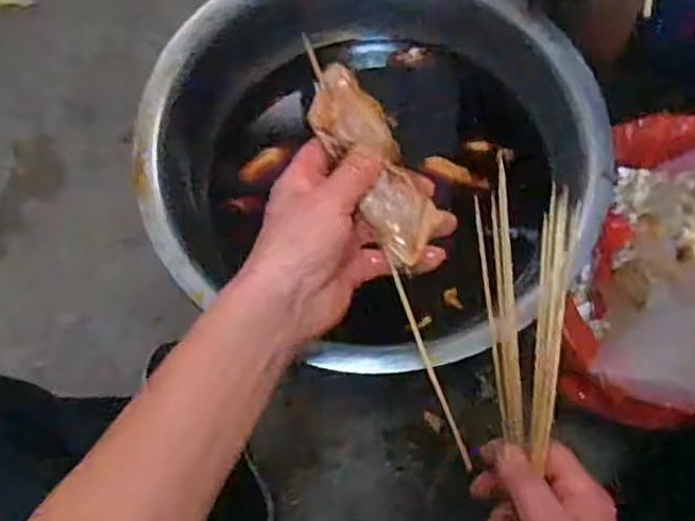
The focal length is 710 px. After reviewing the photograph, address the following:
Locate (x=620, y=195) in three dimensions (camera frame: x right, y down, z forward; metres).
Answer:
(0.253, -0.060, 0.647)

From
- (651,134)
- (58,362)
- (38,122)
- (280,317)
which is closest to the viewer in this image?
(280,317)

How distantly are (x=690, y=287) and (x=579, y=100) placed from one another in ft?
0.594

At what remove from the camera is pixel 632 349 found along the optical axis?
0.564 m

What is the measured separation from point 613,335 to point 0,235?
740mm

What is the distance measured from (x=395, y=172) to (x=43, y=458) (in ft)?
0.868

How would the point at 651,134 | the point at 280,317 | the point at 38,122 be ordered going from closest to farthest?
the point at 280,317, the point at 651,134, the point at 38,122

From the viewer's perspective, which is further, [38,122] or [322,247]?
[38,122]

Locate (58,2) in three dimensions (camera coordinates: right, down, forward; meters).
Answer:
(-0.420, -0.378, 1.082)

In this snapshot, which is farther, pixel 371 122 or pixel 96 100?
pixel 96 100

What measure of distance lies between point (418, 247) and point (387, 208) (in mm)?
31

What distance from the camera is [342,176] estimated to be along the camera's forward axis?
0.421 meters

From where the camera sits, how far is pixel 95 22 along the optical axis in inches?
42.45

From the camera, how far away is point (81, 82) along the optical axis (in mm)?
1041

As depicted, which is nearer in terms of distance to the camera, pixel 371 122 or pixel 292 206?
pixel 292 206

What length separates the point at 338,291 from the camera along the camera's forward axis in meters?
0.419

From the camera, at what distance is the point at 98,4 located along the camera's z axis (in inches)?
42.67

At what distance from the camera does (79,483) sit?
32.9 cm

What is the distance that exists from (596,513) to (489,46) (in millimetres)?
391

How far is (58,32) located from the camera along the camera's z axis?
1.067 m

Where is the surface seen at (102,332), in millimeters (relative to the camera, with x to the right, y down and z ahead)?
(-274, 82, 818)

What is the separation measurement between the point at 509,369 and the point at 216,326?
0.597ft

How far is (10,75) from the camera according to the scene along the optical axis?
40.48 inches
